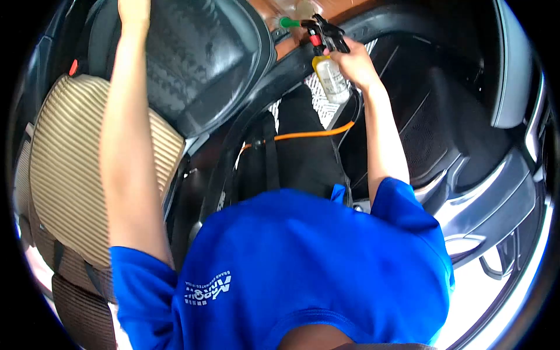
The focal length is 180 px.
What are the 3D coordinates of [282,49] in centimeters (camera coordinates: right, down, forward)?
(-0.8, -36.3, 48.7)

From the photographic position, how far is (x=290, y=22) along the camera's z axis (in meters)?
0.396

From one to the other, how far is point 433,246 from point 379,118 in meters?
0.217

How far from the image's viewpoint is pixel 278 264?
0.543ft

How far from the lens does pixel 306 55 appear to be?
543 millimetres

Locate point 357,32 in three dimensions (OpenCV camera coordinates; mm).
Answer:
(243, -437, 443)

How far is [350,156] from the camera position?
2.034 feet

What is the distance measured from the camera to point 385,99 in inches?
10.36

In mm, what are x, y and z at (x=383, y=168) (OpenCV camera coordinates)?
(172, 8, 277)

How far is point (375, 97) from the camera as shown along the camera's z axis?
0.260 meters

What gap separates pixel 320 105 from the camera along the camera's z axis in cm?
119.1

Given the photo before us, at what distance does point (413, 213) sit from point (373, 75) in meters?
0.230

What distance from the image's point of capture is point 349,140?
24.04 inches

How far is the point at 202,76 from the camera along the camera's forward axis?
1.098ft
